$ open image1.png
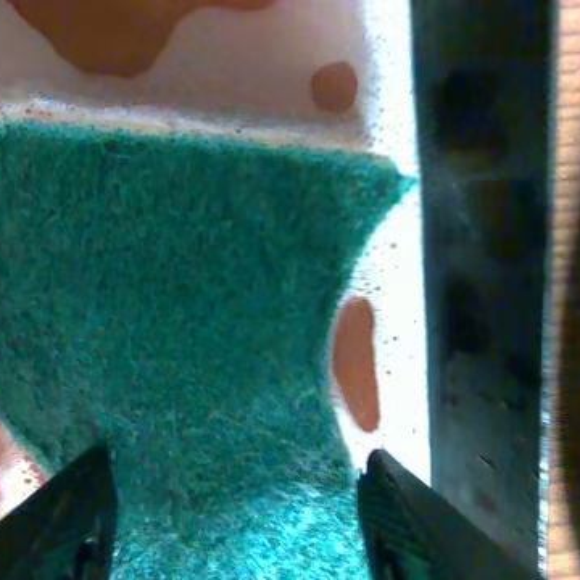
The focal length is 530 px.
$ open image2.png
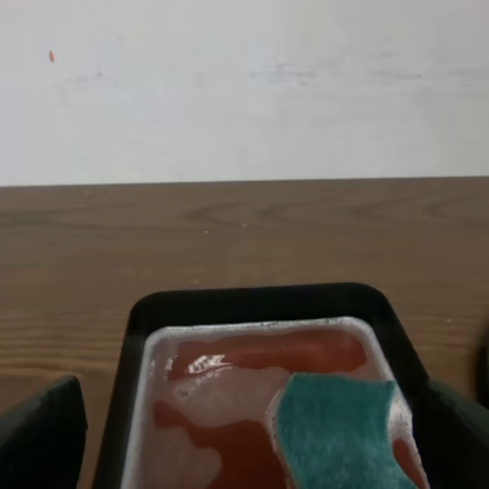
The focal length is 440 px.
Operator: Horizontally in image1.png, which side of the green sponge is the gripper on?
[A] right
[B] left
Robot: [A]
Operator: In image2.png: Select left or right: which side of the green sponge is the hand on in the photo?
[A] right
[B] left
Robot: [B]
